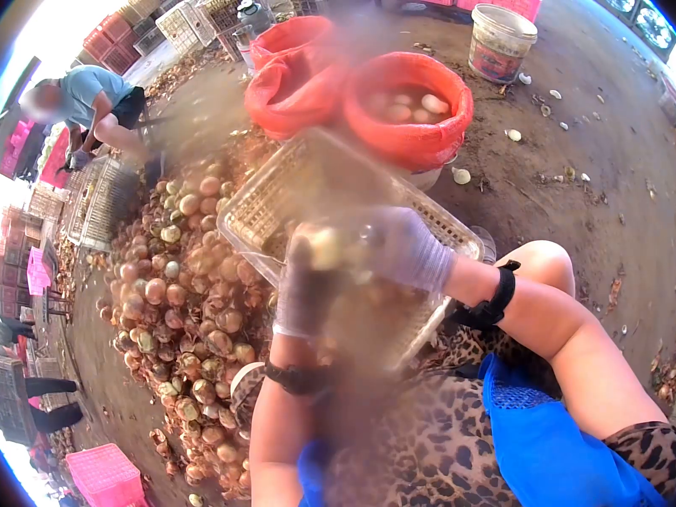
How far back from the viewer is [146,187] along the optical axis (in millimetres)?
1092

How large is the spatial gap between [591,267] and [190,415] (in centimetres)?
161.5

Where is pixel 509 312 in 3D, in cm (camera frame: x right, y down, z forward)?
(19.9, 6.8, 24.9)

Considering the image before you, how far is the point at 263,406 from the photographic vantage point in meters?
0.292

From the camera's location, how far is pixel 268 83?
24.07 inches

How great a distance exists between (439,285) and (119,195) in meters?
1.617

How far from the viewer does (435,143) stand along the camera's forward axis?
1.708 ft

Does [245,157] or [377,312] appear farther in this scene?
[245,157]

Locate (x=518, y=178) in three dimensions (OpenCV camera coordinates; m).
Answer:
(0.683, -0.294, 0.787)

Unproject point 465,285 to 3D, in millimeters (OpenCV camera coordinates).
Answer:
(141, 35, 261)

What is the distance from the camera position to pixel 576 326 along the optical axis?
0.199 m

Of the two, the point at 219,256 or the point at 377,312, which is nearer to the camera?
the point at 377,312

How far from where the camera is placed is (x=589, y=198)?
2.327ft

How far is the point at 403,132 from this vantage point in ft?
1.687

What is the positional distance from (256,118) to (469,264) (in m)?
0.600

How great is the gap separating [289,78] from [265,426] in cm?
83.8

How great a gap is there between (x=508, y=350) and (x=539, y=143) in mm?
1030

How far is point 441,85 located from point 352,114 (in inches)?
11.00

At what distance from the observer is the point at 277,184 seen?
67.3 centimetres

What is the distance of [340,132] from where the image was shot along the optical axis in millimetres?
589
